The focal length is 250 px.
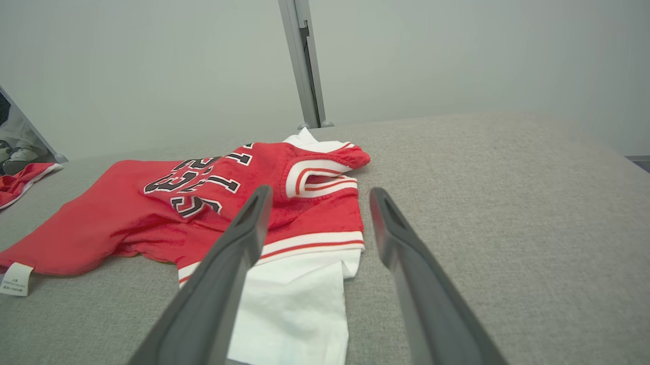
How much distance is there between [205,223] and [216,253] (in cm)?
19.0

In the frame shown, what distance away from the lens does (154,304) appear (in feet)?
0.659

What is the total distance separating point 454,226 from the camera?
0.718 feet

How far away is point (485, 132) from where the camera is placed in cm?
33.7

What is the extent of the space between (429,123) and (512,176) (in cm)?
16.2

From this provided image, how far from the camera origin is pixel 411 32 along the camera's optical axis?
1.832ft

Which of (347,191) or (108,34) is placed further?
(108,34)

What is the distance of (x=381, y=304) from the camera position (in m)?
0.177

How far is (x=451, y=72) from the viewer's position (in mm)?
598

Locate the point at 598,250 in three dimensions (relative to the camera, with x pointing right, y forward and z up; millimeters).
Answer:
(216, 183, -56)

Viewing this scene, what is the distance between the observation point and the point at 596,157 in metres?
0.268

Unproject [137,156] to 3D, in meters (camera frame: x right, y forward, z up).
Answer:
(-0.348, 0.460, 0.043)

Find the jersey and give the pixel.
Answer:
(238, 203)

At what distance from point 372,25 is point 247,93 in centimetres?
36.3

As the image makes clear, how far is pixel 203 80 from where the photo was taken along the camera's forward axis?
2.217ft

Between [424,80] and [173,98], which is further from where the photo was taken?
[173,98]

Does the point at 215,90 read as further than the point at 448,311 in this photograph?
Yes

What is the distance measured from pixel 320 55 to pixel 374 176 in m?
0.446
